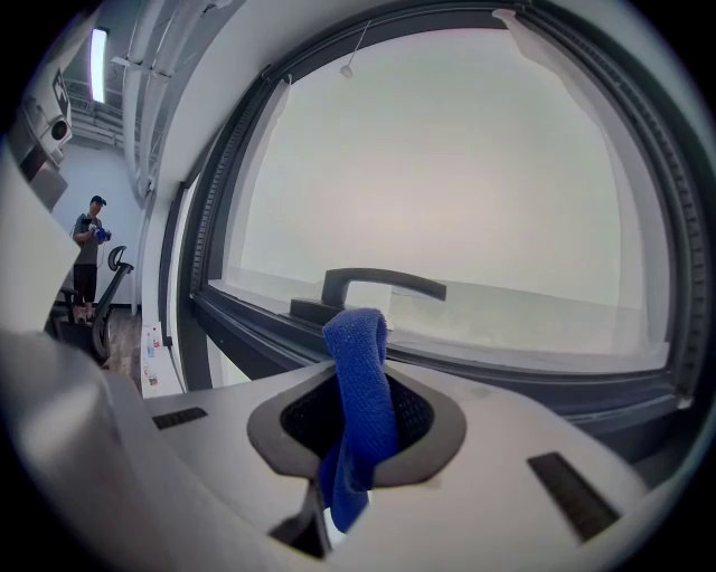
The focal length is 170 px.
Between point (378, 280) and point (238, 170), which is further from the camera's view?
point (238, 170)

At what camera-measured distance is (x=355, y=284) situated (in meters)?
0.201

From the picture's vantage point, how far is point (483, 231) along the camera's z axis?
0.458ft

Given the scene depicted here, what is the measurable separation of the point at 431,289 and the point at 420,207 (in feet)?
0.318

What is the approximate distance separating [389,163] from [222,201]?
42.4 cm

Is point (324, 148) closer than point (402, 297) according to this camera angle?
No

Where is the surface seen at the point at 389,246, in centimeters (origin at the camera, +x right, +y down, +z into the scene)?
(3.3, -3.9, 18.4)

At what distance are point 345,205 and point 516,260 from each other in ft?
0.681

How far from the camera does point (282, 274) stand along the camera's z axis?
266 millimetres

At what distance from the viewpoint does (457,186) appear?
0.496 ft

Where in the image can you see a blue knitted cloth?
[358,381]

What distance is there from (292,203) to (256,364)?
0.254 meters

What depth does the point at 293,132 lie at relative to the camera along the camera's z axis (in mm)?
296

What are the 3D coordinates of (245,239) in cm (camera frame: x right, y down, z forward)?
(-26.3, -9.6, 33.7)

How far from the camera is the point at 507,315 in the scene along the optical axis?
0.127 metres

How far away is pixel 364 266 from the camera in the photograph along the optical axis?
19.7cm

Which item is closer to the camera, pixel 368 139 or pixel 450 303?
pixel 450 303

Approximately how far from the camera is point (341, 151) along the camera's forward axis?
0.737 feet
